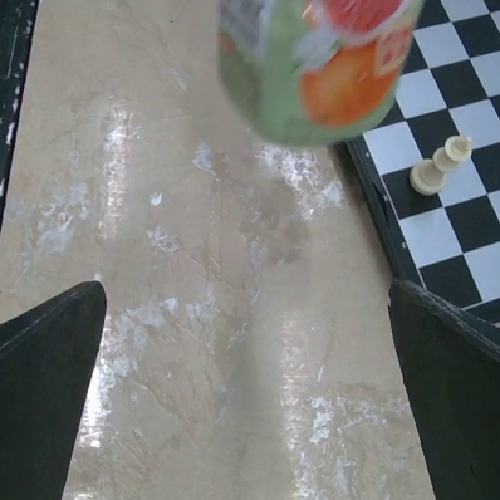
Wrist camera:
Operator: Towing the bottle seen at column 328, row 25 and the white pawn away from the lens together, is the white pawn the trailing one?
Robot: no
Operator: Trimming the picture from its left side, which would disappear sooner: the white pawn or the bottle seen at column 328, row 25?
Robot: the bottle
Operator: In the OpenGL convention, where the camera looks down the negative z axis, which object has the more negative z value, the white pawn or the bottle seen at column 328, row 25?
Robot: the white pawn
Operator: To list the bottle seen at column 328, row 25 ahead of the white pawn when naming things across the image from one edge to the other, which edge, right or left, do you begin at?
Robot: left
